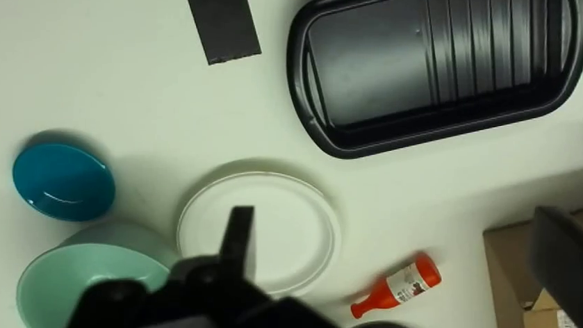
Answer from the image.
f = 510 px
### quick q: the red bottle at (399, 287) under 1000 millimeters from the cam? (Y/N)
Y

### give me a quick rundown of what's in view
A pale surface holds several pieces of tableware, a big black ribbed tray and a red bottle lying on its side. There's a dark flat strip at the top edge and some cardboard at the lower right. Dark, blurry gripper parts block some of the bottom of the view.

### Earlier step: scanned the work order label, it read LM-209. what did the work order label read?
LM-209

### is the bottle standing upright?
No, it's on its side

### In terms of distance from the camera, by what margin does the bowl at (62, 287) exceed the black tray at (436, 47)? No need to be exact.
82 millimeters

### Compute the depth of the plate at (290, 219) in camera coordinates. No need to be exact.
545 millimeters

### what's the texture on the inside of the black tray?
Part of it has a row of parallel raised ridges, and the rest is smooth.

